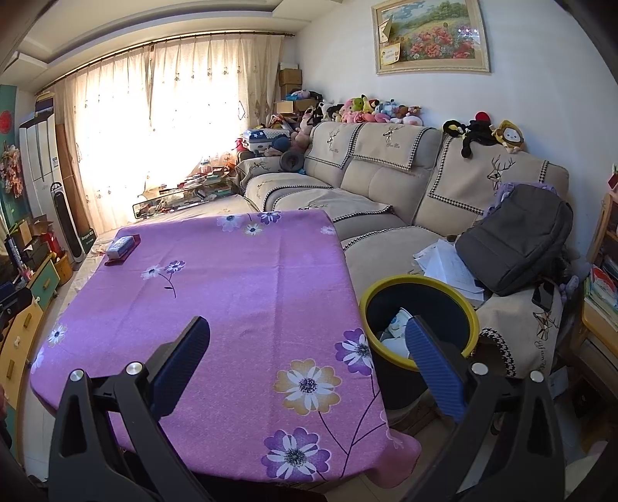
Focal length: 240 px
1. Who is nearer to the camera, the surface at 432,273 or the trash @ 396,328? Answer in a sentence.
It's the trash @ 396,328.
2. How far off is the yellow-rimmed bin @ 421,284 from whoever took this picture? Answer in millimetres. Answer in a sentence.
The camera is 464mm from the yellow-rimmed bin @ 421,284.
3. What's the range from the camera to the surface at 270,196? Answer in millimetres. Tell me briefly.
Looks like 1724mm.
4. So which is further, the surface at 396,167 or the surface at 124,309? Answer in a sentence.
The surface at 396,167 is the more distant one.
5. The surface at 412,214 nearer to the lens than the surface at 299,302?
nope
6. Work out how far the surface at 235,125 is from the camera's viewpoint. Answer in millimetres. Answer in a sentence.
It's 2620mm away.
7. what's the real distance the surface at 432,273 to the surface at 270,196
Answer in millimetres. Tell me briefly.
~1347mm
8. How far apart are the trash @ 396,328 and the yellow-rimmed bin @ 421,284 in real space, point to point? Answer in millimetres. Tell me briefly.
Around 110mm.
